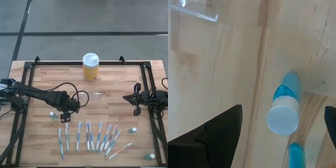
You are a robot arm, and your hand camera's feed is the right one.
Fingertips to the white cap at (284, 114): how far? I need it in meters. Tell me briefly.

The Euclidean distance from the gripper fingertips to the white cap at (284, 114) is 0.008 meters.

